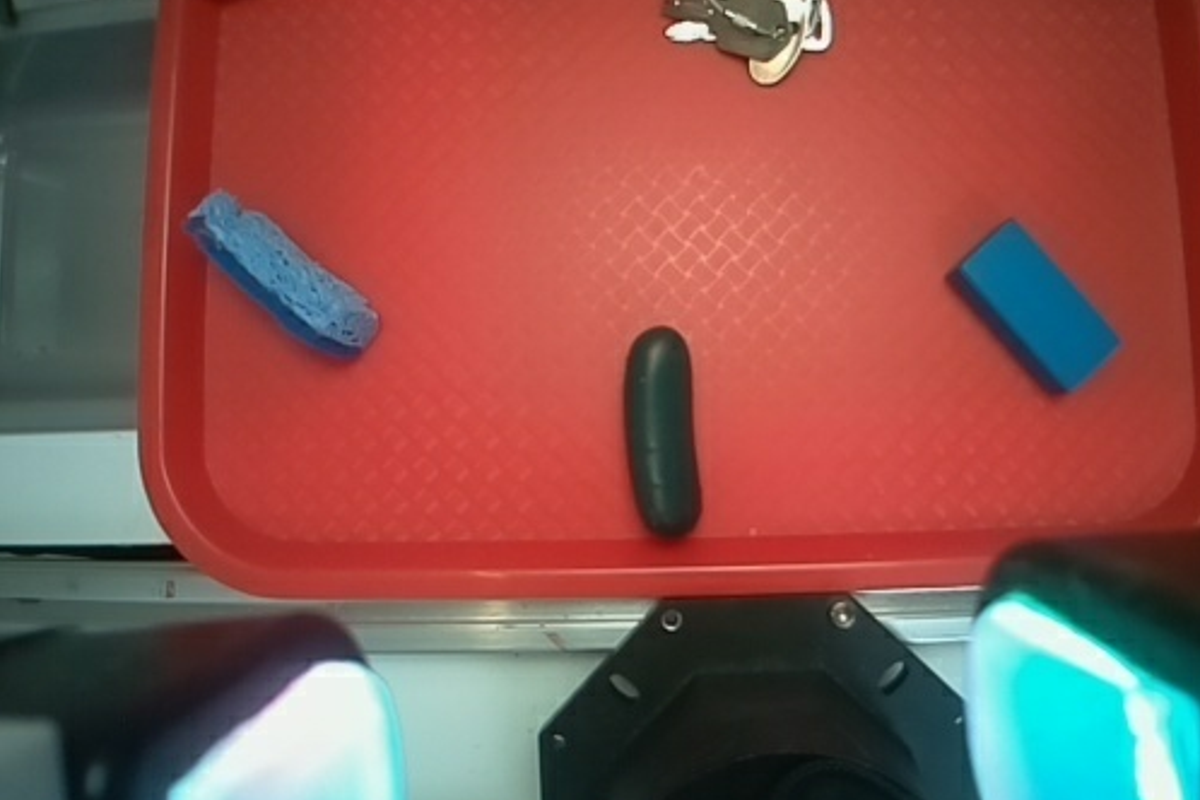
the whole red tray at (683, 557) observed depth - 28 cm.
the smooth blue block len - 6 cm.
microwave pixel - No microwave in view.
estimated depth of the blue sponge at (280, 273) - 27 cm.
